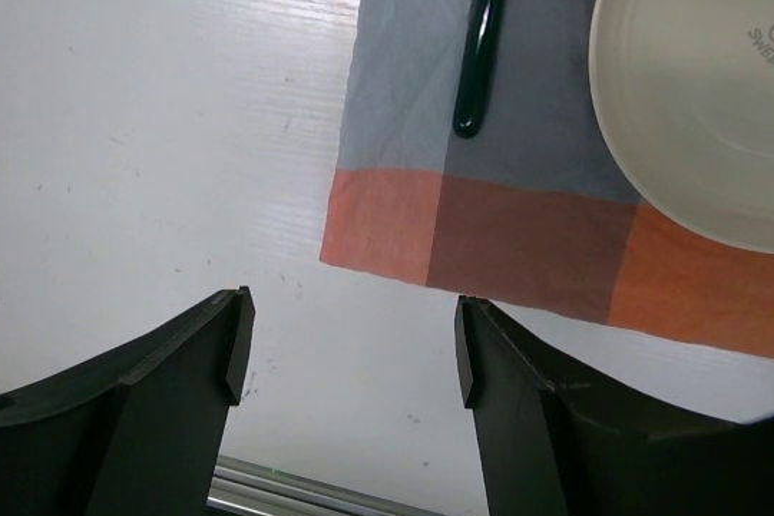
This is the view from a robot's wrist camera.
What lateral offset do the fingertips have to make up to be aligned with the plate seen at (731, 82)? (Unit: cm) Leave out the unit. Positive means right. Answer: +17.0
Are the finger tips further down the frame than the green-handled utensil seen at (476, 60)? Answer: Yes
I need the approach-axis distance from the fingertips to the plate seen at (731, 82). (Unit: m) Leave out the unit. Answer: 0.140
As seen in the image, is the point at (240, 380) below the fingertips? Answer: Yes
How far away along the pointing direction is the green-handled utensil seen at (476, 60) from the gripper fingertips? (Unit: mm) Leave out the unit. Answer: 161
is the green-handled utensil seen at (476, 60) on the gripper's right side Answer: Yes
